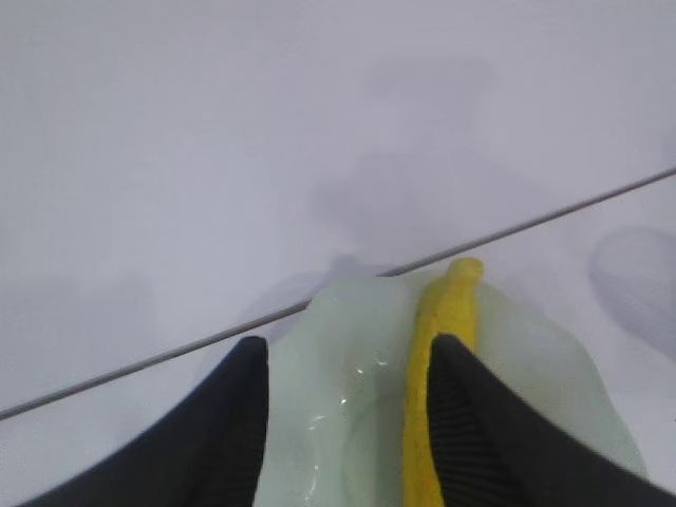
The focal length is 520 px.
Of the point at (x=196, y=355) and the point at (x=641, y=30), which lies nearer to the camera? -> point at (x=196, y=355)
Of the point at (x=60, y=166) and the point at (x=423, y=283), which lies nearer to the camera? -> point at (x=423, y=283)
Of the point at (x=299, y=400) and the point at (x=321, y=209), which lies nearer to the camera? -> point at (x=299, y=400)
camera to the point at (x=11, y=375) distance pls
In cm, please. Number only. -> 32.9
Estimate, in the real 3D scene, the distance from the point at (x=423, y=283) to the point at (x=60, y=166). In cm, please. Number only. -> 28.2
